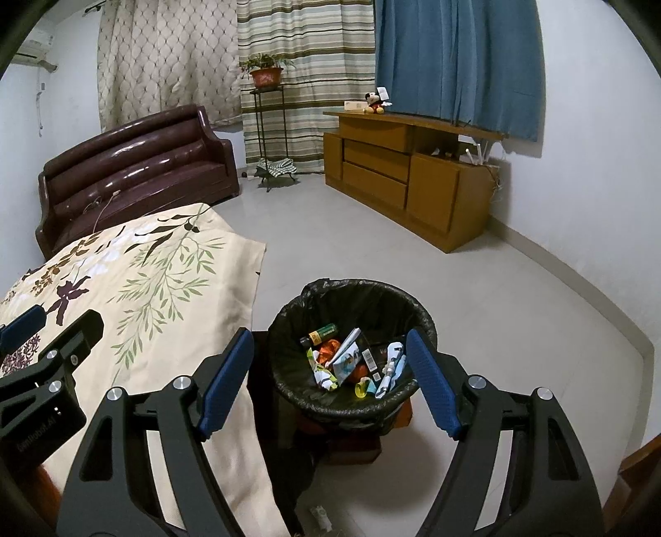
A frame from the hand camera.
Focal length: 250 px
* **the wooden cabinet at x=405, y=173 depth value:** 137.5 centimeters
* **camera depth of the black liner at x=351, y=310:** 43.9 centimeters
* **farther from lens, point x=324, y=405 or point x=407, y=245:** point x=407, y=245
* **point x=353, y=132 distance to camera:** 157.9 centimeters
